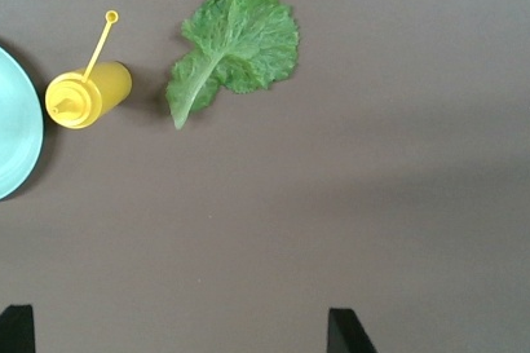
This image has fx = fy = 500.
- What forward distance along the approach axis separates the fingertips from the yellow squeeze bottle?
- 25 cm
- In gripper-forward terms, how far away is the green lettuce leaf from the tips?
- 38 cm
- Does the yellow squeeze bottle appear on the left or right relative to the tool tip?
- Left
